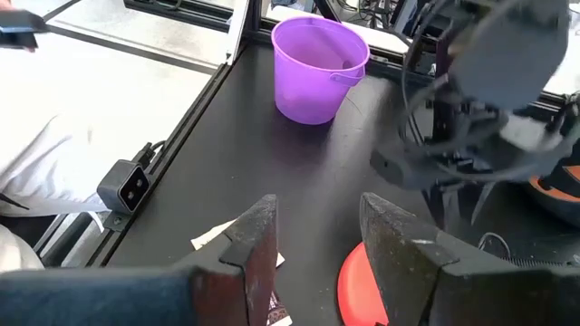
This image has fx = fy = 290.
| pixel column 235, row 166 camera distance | 41.0 centimetres |
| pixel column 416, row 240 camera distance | 7.0 centimetres |
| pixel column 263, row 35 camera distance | 60.8 centimetres |
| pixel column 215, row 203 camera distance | 37.0 centimetres |
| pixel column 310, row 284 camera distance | 32.3 centimetres |
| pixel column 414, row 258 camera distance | 6.8 centimetres |
